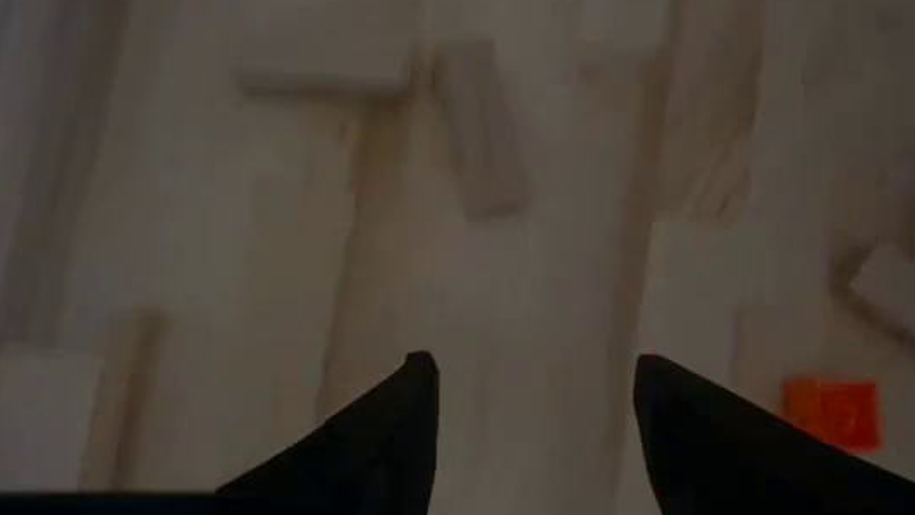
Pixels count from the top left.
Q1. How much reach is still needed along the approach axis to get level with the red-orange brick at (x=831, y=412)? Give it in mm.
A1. The red-orange brick at (x=831, y=412): 116 mm.

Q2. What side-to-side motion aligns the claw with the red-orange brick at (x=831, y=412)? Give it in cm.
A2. From here, 13.9 cm right.

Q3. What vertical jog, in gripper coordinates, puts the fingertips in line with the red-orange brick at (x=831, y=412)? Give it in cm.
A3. The gripper should go 8.0 cm down.

